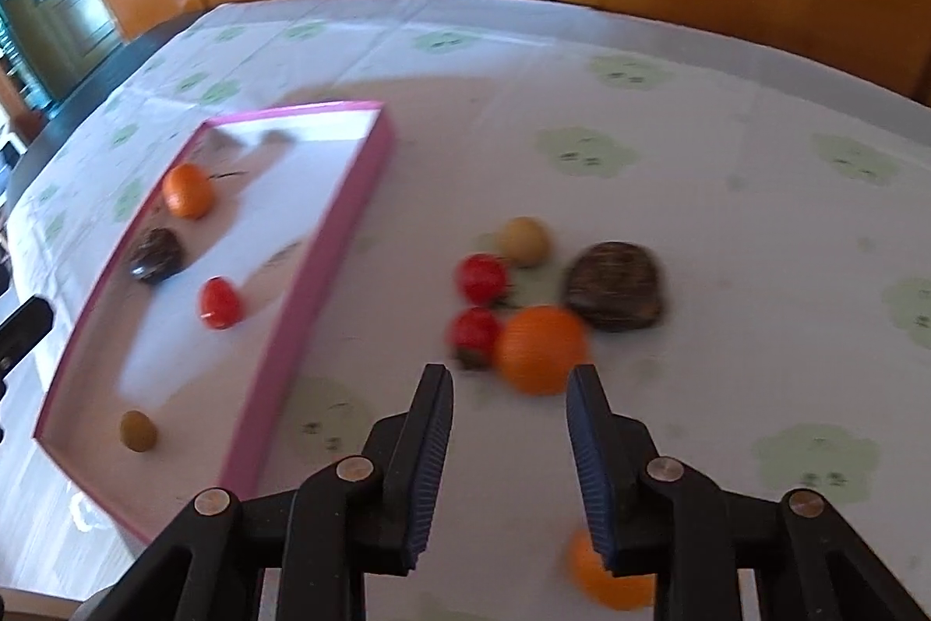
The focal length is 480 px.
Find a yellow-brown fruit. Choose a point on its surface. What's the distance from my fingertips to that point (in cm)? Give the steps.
Where the fingertips would meet: pixel (513, 382), depth: about 12.9 cm
Yellow-brown fruit: pixel (523, 241), depth: about 24.2 cm
Ahead = object depth - fingertip depth = 24.2 - 12.9 = 11.3 cm
Right of the fingertips: about 0.6 cm
Down from the fingertips: about -4.1 cm
Total distance = sqrt(ahead^2 + right^2 + down^2) = sqrt(11.3^2 + 0.6^2 + (-4.1)^2) = 12.0 cm
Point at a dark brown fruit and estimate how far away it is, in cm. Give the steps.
Pixel: (618, 287)
Opposite edges: (561, 287), (664, 287)
Apparent span = 664 - 561 = 103 px
True span: about 4.9 cm
Distance = focal length * true span / apparent span = 480 * 4.9 / 103 = 22.8 cm
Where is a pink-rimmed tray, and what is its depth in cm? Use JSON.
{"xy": [347, 206], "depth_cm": 26.8}
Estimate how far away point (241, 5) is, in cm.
64.4
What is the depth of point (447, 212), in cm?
28.2
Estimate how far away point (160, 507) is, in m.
0.182
